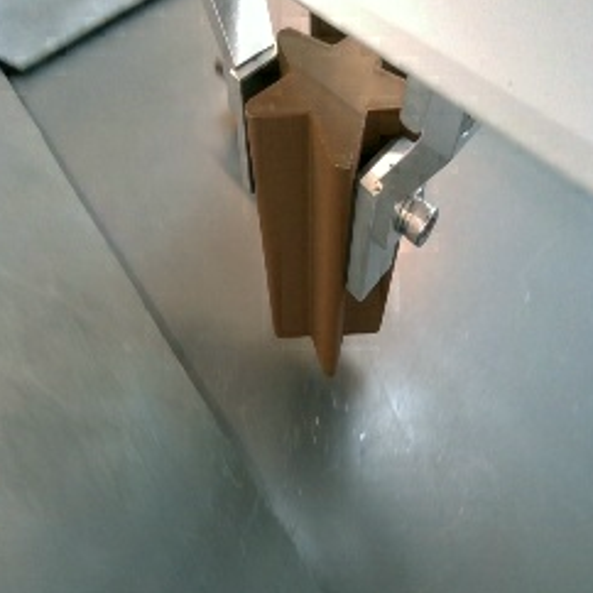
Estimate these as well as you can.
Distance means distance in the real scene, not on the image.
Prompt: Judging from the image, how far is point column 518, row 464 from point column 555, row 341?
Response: 6 centimetres

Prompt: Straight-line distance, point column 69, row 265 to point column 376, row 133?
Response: 18 centimetres

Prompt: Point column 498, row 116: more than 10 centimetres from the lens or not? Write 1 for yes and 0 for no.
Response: 0

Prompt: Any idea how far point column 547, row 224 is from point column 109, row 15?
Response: 42 centimetres

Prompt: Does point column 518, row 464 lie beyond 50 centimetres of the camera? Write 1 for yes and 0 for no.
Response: 0

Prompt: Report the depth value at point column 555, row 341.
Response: 22 centimetres

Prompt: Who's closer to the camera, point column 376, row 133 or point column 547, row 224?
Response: point column 376, row 133

